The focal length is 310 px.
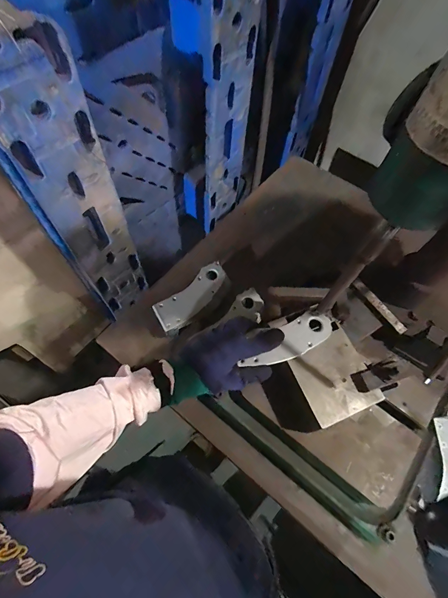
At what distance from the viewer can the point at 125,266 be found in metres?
0.825

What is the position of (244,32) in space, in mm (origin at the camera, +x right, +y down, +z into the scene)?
(41, -540, 623)

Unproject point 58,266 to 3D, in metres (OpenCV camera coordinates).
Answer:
(-0.486, -0.097, 0.904)

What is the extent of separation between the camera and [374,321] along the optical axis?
57.5cm

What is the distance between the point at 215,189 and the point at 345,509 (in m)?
0.826

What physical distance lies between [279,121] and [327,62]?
0.674ft

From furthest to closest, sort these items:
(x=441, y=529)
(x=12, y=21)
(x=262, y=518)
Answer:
(x=262, y=518) > (x=12, y=21) > (x=441, y=529)

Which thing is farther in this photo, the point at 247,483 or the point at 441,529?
the point at 247,483

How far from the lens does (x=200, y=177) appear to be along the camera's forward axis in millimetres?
1004

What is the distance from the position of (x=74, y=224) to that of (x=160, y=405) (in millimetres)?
415

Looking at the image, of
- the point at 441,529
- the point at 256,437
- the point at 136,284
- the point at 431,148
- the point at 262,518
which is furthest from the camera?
the point at 262,518

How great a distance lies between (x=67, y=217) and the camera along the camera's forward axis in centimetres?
60.0

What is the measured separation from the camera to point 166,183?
0.926m

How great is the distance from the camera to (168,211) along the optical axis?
3.339 ft

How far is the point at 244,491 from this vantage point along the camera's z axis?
1.136 meters

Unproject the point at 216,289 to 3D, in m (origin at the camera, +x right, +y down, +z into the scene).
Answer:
(-0.015, -0.020, 0.653)

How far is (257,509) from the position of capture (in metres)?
1.121

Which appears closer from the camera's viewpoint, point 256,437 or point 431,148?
point 431,148

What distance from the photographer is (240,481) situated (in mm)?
1148

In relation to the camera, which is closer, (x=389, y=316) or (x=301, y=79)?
(x=389, y=316)

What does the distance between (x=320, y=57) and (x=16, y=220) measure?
0.955 m

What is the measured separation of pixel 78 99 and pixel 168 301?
364 millimetres

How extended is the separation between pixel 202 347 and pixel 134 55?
23.83 inches
